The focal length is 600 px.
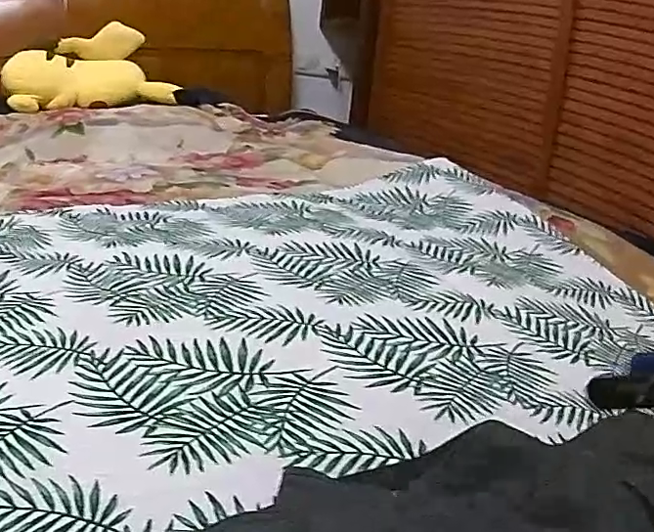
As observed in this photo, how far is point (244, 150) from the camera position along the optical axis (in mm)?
1256

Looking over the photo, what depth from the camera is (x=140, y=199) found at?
0.885m

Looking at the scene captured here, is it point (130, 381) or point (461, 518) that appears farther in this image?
point (130, 381)

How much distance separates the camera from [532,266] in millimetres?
738

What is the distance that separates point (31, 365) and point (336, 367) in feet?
0.749

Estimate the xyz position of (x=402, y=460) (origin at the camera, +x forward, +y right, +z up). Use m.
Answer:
(0.353, 0.047, -0.116)

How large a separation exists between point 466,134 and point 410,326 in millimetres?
925

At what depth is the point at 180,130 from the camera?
134.3 centimetres

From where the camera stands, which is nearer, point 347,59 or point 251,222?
point 251,222

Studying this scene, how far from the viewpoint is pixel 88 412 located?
0.357m

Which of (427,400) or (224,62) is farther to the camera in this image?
(224,62)

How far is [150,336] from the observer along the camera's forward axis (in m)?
0.462

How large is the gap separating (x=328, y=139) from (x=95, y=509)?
47.11 inches

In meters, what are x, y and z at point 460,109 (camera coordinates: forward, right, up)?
(1.362, 0.310, 0.377)

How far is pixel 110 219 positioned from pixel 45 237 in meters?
0.101

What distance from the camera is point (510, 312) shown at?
601 millimetres

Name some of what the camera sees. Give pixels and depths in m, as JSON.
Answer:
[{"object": "yellow plush toy", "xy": [76, 75], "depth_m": 1.368}, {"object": "leaf-print sheet", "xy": [76, 364], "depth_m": 0.411}, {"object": "wooden headboard", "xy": [47, 22], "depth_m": 1.443}]

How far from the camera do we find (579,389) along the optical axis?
474 mm
